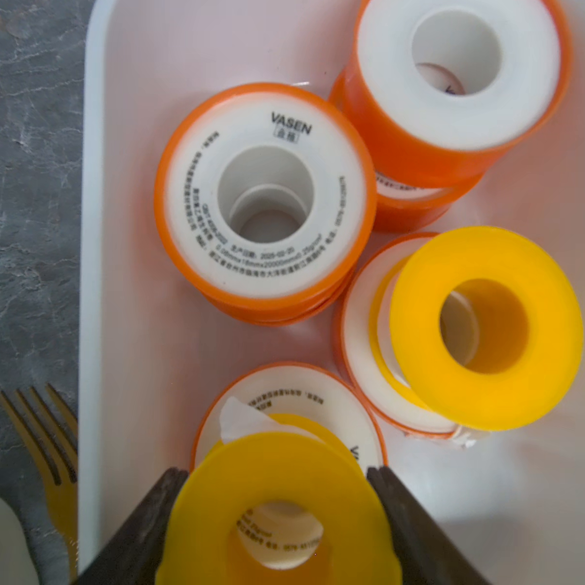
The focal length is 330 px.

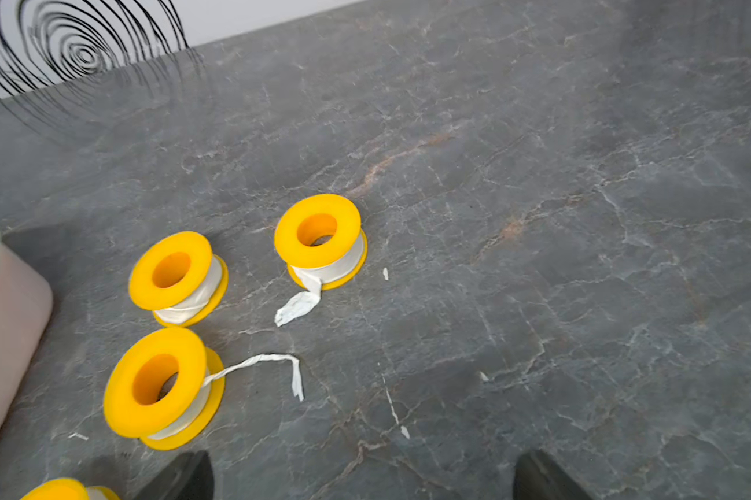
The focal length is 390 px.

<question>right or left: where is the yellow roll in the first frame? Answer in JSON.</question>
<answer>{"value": "right"}</answer>
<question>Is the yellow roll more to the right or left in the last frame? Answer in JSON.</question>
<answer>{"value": "left"}</answer>
